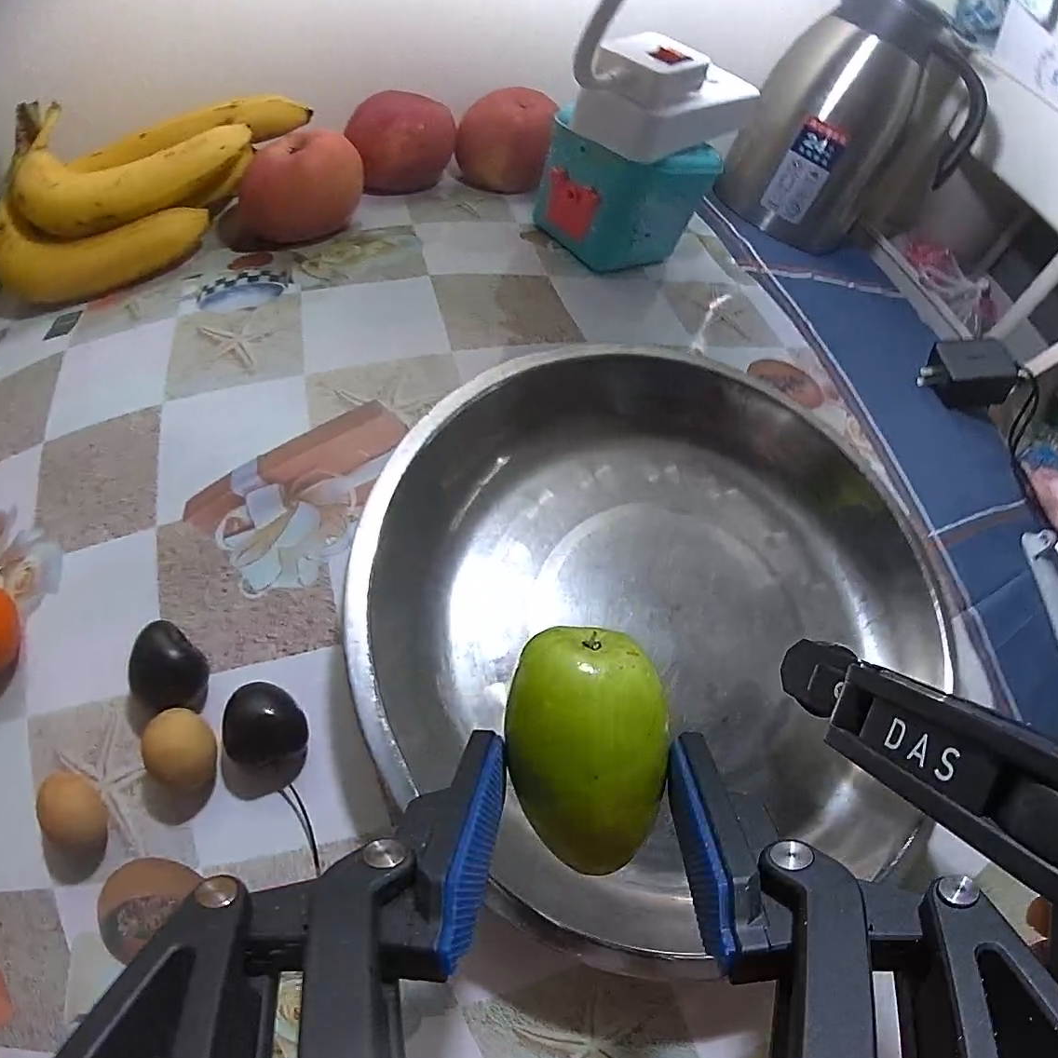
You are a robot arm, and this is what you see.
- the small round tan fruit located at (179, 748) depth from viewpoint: 13 cm.
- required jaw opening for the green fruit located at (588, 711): 3 cm.
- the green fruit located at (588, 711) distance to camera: 10 cm.
